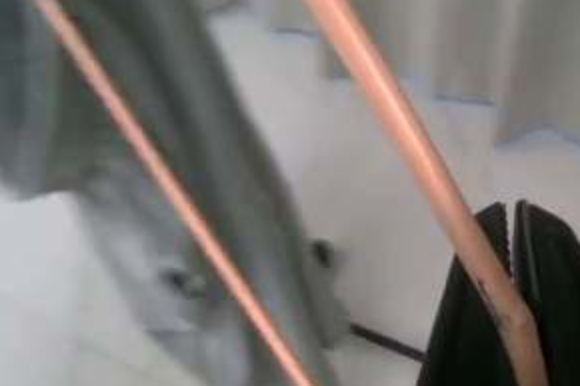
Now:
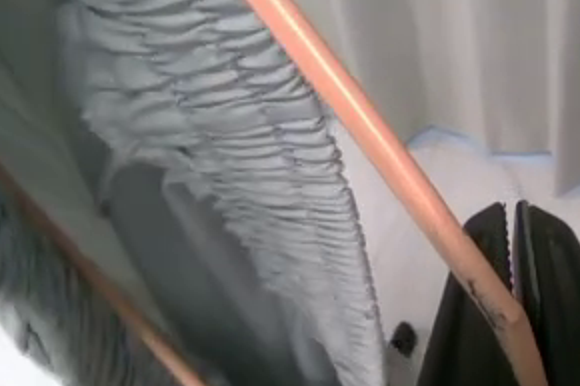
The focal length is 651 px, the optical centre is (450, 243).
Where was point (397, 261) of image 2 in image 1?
[326, 181]
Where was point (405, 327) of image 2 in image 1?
[322, 243]
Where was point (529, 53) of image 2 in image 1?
[489, 2]
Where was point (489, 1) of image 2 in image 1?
out of view
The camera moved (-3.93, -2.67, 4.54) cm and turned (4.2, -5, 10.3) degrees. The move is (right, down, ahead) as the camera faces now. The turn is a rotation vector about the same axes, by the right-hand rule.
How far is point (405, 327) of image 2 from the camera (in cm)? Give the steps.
In image 1: (322, 243)
Lens distortion: small
With the camera's turn undone = (322, 243) rotated by (-4.2, 5, -10.3) degrees = (386, 308)
Disparity in x = 386 - 405 = -19 px
Pixels from centre = 386 - 450 = -64 px
Depth = (focal length * move right - pixels from centre * move ahead) / disparity = (651 * (-3.93) - (-64) * 4.54) / (-19) = (-2558.43 - (-290.56)) / (-19) = -2267.87 / (-19) = 119.4 cm
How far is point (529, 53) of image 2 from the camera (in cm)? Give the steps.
In image 1: (489, 2)
Lens distortion: small
With the camera's turn undone = (489, 2) rotated by (-4.2, 5, -10.3) degrees = (506, 45)
Disparity in x = 506 - 529 = -23 px
Pixels from centre = 506 - 450 = 56 px
Depth = (focal length * move right - pixels from centre * move ahead) / disparity = (651 * (-3.93) - 56 * 4.54) / (-23) = (-2558.43 - 254.24) / (-23) = -2812.67 / (-23) = 122.3 cm
